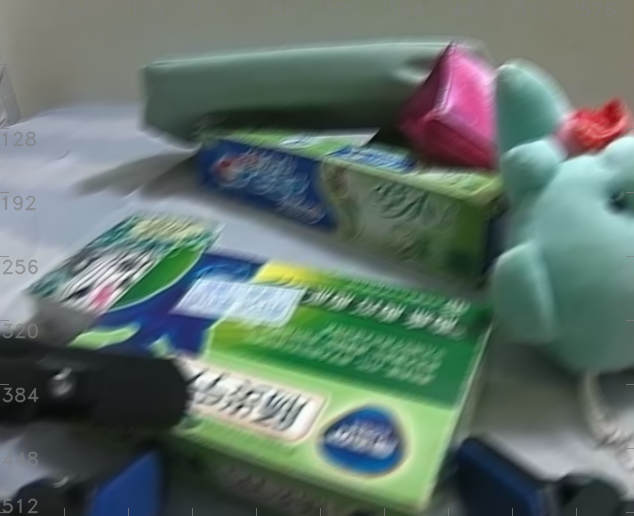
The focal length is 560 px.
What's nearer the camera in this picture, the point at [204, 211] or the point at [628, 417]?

The point at [628, 417].

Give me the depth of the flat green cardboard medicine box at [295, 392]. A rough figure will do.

14 cm.

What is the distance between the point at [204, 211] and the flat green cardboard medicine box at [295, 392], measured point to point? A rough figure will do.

20 cm.

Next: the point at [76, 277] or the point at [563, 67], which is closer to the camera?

The point at [76, 277].

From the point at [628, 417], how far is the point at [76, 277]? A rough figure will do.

21 cm.

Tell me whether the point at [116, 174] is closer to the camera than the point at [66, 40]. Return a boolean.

True

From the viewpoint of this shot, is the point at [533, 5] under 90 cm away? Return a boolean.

True

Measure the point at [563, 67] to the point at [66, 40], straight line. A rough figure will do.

57 cm.

